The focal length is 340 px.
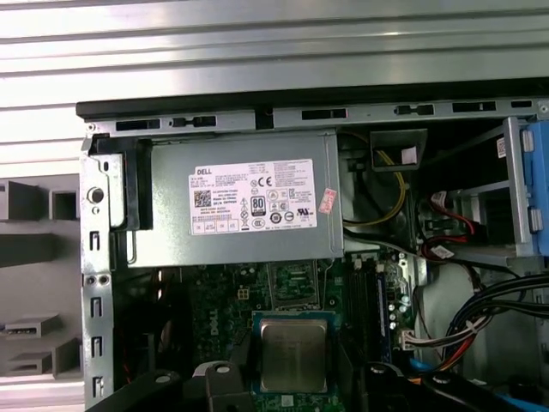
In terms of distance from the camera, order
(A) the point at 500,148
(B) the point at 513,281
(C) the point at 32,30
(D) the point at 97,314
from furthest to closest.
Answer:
1. (C) the point at 32,30
2. (B) the point at 513,281
3. (A) the point at 500,148
4. (D) the point at 97,314

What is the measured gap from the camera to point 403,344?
0.321 metres

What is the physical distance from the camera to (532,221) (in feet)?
0.671

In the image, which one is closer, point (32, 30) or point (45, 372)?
point (45, 372)

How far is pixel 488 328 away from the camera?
36.4 cm

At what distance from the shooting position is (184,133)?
8.04 inches

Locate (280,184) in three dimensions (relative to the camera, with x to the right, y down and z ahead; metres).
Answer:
(0.005, -0.016, 0.211)

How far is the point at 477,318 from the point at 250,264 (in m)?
0.213

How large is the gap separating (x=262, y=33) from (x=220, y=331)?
12.87 inches

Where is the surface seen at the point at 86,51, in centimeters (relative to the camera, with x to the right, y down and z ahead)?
(-21.2, -18.1, 38.2)

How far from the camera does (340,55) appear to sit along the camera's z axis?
1.243 feet

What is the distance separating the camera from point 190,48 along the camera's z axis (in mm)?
381

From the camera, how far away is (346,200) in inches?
14.30

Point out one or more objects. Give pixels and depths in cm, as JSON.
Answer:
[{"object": "grey power supply", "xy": [232, 197], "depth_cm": 21.1}, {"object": "cpu", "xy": [294, 354], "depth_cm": 14.9}]

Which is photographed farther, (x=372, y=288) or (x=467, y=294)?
(x=467, y=294)

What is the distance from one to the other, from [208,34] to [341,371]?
375 mm

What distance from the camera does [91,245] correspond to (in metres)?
0.196

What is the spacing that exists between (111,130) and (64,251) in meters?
0.222
